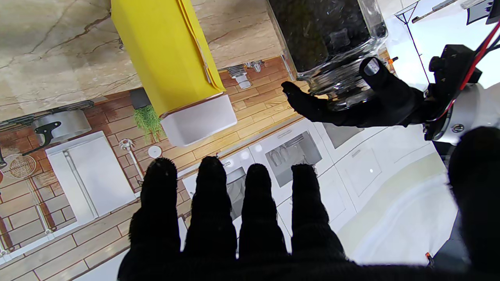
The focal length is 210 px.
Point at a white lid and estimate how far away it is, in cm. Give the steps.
Location: (199, 118)
Edges: (192, 104), (204, 138)
Apparent size = √((204 - 192)² + (138 - 104)²) = 36 px
Actual size ≈ 3.2 cm
Distance from the camera = focal length · actual size / apparent size = 210 · 3.2 / 36 = 18.7 cm
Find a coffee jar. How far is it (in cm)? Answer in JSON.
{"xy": [325, 36], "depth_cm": 21.4}
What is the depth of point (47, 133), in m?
0.448
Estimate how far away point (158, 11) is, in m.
0.172
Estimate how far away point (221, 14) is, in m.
0.282
